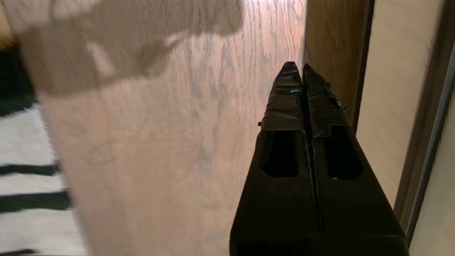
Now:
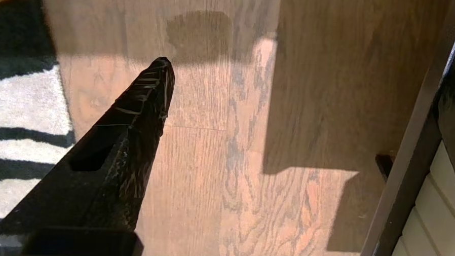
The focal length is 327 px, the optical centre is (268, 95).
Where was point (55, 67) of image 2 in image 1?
[35, 105]
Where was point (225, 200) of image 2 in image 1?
[202, 201]
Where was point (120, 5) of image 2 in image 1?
[87, 45]
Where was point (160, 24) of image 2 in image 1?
[124, 57]
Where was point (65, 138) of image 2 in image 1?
[51, 167]
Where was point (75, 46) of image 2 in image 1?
[51, 84]
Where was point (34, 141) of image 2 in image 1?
[23, 175]
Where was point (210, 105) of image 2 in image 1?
[176, 119]
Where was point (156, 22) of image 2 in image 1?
[120, 56]
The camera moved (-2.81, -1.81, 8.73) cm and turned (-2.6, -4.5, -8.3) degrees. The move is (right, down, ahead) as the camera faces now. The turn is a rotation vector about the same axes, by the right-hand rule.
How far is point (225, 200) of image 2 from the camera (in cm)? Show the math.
Same point in image 1: (202, 201)
Lens distortion: small
Without the rotation = (202, 201) rotated by (2.6, 4.5, 8.3) degrees = (216, 175)
Shift in y = 175 − 200 = -25 px
Pixels from centre = 175 − 95 = 80 px
Depth = (focal length × move down − pixels from centre × move ahead) ÷ shift = (327 × (-1.81) − 80 × 8.73) ÷ (-25) = (-591.87 − 698.4) ÷ (-25) = -1290.27 ÷ (-25) = 51.6 cm
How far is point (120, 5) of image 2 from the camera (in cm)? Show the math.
Same point in image 1: (87, 45)
Lens distortion: small
Without the rotation = (87, 45) rotated by (2.6, 4.5, 8.3) degrees = (127, 9)
Shift in x = 127 − 120 = 7 px, too small to triangulate
Estimated depth ≈ 37.7 cm
